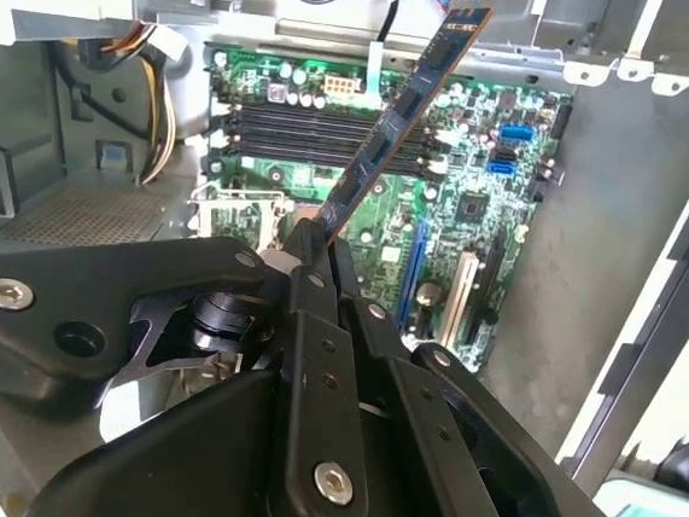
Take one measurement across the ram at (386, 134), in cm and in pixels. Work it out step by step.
Real size: about 8.0 cm
Edges: (323, 226), (475, 7)
Size in pixels = sqrt((475 - 323)^2 + (226 - 7)^2) = 267 px
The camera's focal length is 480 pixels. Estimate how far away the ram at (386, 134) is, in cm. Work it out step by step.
Depth = focal length * real size / size in pixels = 480 * 8.0 / 267 = 14.4 cm
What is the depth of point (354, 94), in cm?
31.4
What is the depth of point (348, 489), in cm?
6.3
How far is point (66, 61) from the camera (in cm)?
32.0
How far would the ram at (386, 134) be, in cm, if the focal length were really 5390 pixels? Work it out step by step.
Depth = focal length * real size / size in pixels = 5390 * 8.0 / 267 = 161.5 cm
